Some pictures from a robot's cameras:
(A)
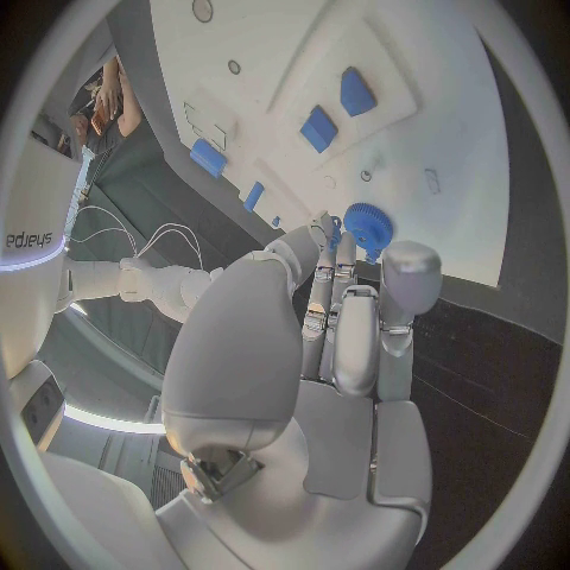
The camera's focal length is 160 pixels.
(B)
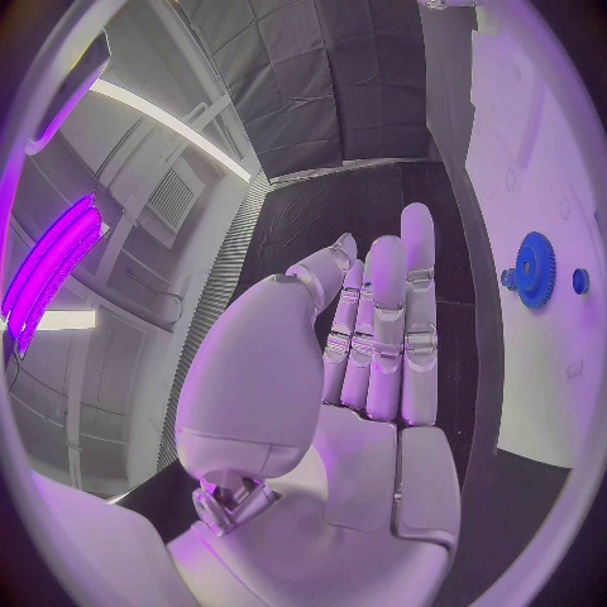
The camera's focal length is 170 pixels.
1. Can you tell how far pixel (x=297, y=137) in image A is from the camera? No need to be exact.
~13 cm
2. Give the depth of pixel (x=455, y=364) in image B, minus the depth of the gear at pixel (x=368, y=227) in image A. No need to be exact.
43 cm
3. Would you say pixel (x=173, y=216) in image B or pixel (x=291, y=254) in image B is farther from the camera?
pixel (x=173, y=216) in image B
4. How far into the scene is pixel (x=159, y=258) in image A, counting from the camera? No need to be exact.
~102 cm
